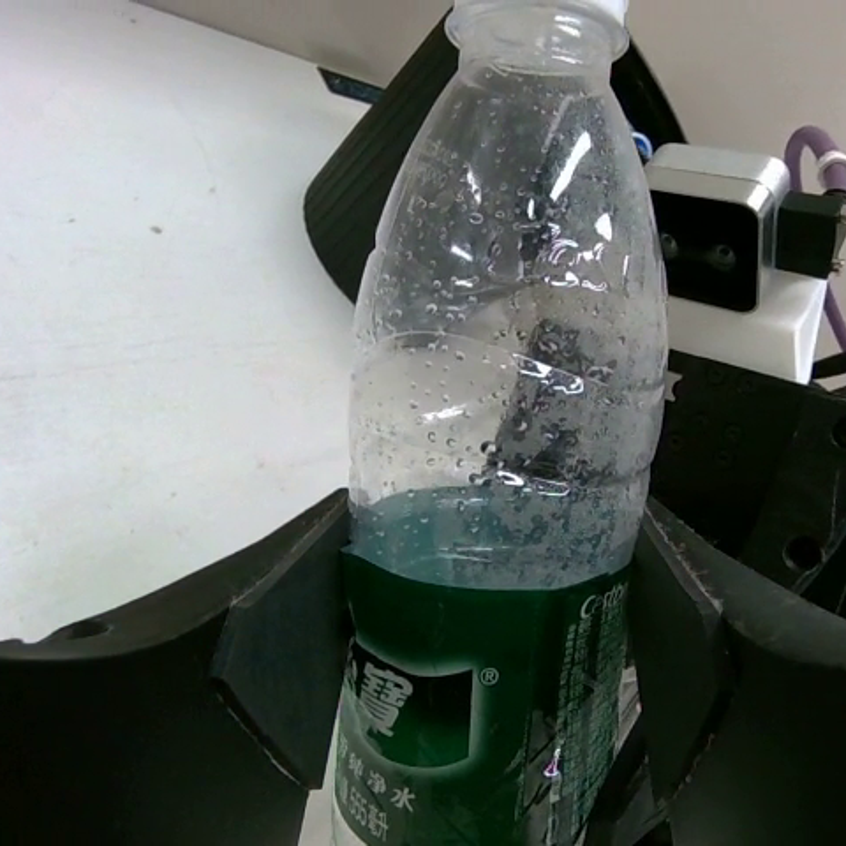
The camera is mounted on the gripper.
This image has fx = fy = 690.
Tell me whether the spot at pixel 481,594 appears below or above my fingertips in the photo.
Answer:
Below.
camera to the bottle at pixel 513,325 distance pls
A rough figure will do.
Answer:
111 millimetres.
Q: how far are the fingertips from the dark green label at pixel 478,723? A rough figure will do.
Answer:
49 millimetres.
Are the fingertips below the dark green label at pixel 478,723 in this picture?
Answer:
No.
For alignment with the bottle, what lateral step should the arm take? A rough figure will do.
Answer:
5 millimetres right.
